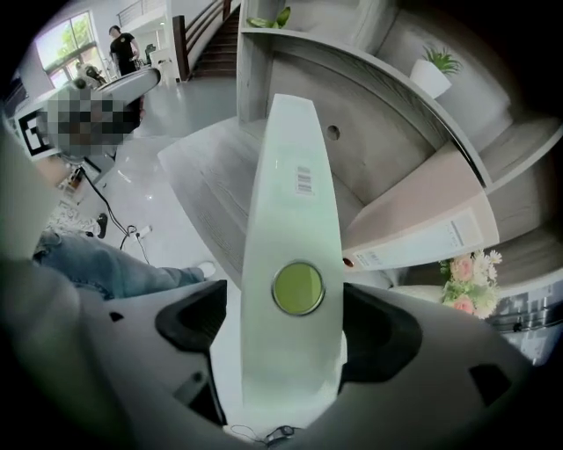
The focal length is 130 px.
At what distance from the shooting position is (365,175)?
1.175 feet

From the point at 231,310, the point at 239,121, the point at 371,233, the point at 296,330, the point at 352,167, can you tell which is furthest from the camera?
the point at 231,310

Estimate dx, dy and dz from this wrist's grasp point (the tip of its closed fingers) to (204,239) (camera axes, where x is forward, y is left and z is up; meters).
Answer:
(0.186, 0.177, 0.007)

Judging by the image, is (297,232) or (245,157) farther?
(245,157)

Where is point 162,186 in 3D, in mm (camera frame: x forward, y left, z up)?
(1039, 1180, 336)

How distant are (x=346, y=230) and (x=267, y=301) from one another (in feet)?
1.196

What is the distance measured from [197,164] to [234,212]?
213mm

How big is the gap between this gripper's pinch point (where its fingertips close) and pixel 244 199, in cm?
28.0

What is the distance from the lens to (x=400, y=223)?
0.461ft

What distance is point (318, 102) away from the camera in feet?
1.021

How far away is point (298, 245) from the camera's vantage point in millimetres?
67

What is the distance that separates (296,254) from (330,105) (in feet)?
1.429

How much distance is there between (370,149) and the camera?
29.8 centimetres

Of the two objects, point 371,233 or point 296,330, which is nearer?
point 296,330

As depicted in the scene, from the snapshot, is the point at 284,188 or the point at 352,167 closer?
the point at 284,188

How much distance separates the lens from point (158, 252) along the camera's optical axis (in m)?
0.857

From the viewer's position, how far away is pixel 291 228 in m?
0.070

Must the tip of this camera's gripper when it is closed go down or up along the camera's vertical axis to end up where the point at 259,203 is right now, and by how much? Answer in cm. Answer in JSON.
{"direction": "up", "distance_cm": 6.2}

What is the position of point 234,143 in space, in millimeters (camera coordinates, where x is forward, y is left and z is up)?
(412, 163, 269)

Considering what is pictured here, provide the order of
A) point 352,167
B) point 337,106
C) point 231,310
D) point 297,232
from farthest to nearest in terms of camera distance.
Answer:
point 231,310
point 352,167
point 337,106
point 297,232

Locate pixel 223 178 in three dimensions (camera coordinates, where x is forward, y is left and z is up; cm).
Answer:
(35.8, 16.8, 12.1)

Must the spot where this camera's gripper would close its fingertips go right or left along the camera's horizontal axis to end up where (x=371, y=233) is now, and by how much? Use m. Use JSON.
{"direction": "right", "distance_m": 0.162}

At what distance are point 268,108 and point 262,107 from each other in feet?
0.087

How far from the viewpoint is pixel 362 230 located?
24.5 centimetres

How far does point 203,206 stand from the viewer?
0.320 metres

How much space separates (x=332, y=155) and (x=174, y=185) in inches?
20.05
